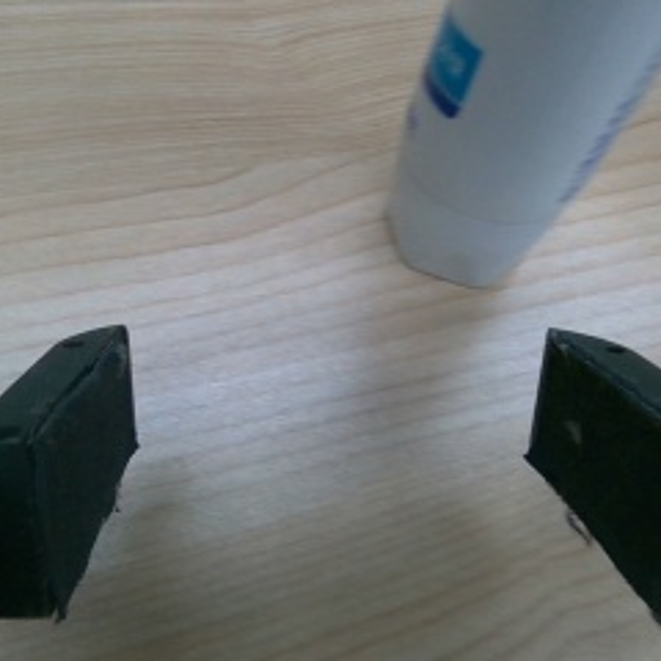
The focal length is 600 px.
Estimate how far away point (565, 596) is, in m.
0.108
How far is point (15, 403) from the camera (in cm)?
7.2
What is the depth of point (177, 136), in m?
0.160
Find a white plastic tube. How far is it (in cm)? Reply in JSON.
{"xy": [521, 136], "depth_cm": 9.9}
